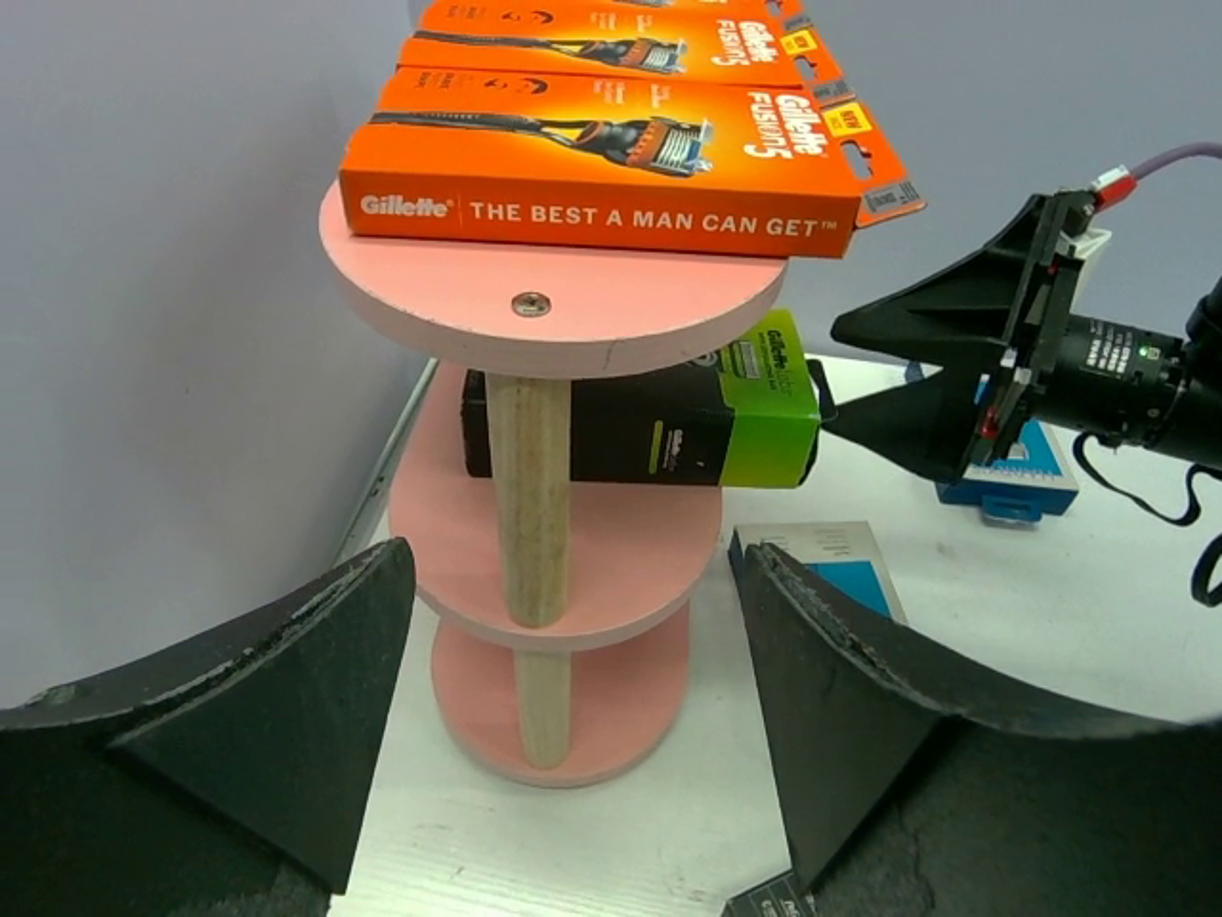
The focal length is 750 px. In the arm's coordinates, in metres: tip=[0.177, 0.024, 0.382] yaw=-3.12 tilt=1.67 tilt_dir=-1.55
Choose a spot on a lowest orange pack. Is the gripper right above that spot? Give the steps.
Lowest orange pack: at (464, 153)
Where the gripper would land: below the picture
Offset right in the picture ~ -0.046 m
Offset up in the picture ~ 0.160 m
Picture right, in the arm's axes = (cos(yaw), sin(yaw)) = (cos(-3.12), sin(-3.12)) = (-1.000, -0.022)
Picture up, in the arm's axes = (-sin(yaw), cos(yaw)) = (0.022, -1.000)
Move = offset right * picture right + offset up * picture up = -0.046 * (-1.000, -0.022) + 0.160 * (0.022, -1.000) = (0.050, -0.159) m
Target = tip + move = (0.177, 0.024) + (0.050, -0.159) = (0.227, -0.135) m
Length of the move = sqrt(0.050**2 + (-0.159)**2) = 0.167 m
Lined up (within 0.02 m)? 0.167 >= 0.02, so no
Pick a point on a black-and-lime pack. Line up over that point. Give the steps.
Black-and-lime pack: at (728, 419)
Where the gripper would land: below the picture
Offset right in the picture ~ 0.070 m
Offset up in the picture ~ 0.192 m
Picture right, in the arm's axes = (cos(yaw), sin(yaw)) = (cos(-3.12), sin(-3.12)) = (-1.000, -0.022)
Picture up, in the arm's axes = (-sin(yaw), cos(yaw)) = (0.022, -1.000)
Move = offset right * picture right + offset up * picture up = 0.070 * (-1.000, -0.022) + 0.192 * (0.022, -1.000) = (-0.066, -0.194) m
Target = tip + move = (0.177, 0.024) + (-0.066, -0.194) = (0.111, -0.170) m
Length of the move = sqrt((-0.066)**2 + (-0.194)**2) = 0.205 m
Lined up to begin with (within 0.02 m)? 0.205 >= 0.02, so no
